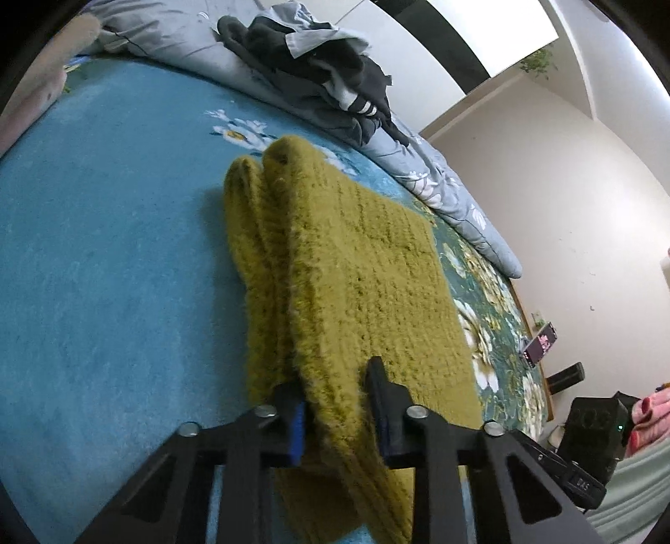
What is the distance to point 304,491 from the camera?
105mm

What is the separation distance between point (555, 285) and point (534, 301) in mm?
241

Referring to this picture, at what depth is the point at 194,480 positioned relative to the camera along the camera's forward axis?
1.83 inches

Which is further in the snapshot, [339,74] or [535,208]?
[535,208]

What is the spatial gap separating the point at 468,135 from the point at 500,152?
1.894 ft

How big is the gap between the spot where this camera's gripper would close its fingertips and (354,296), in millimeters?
34

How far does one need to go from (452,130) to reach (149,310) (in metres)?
3.74

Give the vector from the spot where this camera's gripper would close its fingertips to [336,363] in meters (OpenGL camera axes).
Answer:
(-0.001, 0.007, 0.030)

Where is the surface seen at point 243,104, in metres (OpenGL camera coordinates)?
(-0.139, 0.274, -0.279)

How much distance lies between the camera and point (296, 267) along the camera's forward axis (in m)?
0.11

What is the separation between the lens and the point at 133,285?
0.360 feet

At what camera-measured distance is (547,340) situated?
0.58 m

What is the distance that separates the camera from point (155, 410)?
0.09 meters

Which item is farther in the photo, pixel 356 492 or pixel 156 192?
pixel 156 192

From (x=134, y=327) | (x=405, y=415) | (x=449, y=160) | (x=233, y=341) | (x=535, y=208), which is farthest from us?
(x=449, y=160)

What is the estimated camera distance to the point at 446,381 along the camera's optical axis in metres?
0.17

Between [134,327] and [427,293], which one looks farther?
[427,293]

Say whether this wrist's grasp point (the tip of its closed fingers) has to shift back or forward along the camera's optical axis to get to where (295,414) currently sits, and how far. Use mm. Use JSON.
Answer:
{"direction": "back", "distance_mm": 52}

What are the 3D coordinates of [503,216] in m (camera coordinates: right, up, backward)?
(1.604, 0.758, -2.061)

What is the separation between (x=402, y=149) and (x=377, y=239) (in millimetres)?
458

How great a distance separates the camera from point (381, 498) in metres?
0.08

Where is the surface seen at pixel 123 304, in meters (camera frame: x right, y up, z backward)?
(-0.115, -0.006, -0.101)

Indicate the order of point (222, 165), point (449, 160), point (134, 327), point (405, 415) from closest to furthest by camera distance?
1. point (405, 415)
2. point (134, 327)
3. point (222, 165)
4. point (449, 160)

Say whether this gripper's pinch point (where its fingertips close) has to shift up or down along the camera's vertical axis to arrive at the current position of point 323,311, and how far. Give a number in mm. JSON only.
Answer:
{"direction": "up", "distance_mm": 27}

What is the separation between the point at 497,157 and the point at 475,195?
555 millimetres

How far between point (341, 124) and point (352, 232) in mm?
321

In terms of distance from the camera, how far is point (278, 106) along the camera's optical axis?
1.090 ft
